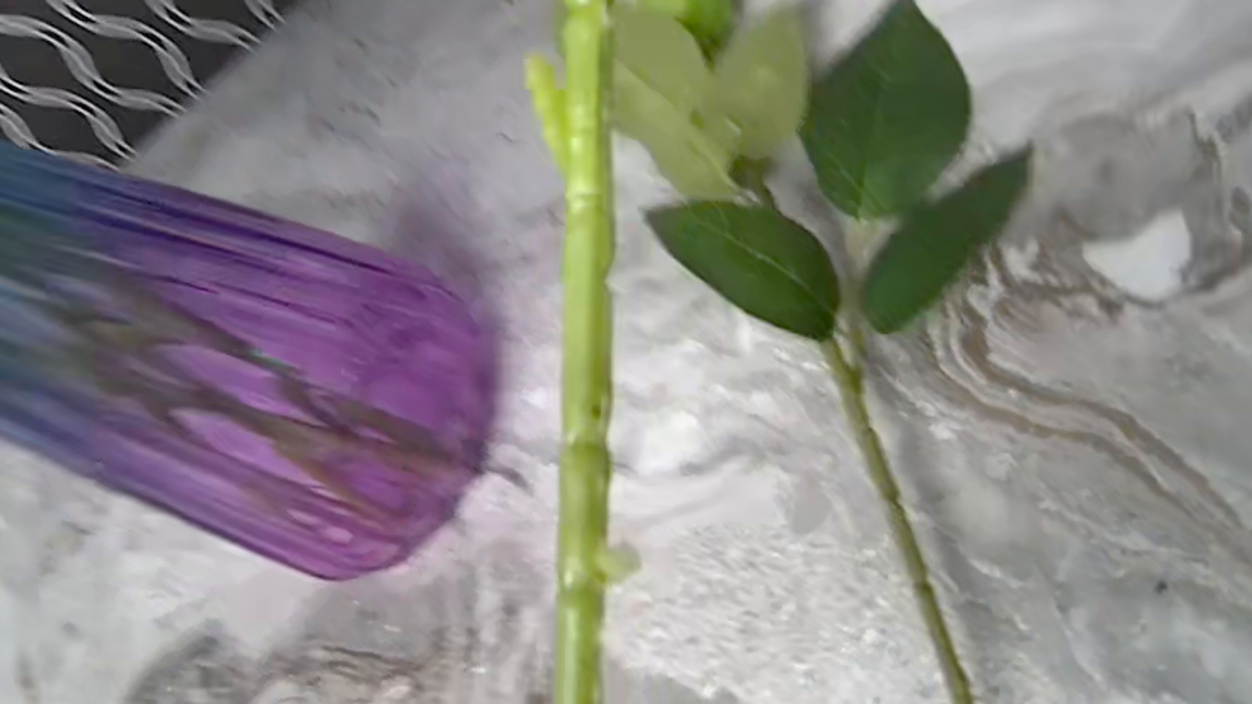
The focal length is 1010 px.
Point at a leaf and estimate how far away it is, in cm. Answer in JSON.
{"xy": [952, 227], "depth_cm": 26.2}
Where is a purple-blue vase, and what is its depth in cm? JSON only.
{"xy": [207, 352], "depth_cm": 28.8}
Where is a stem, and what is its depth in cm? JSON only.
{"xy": [831, 346], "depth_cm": 27.1}
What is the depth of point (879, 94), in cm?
28.0
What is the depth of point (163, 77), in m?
0.66
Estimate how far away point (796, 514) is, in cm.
26.7
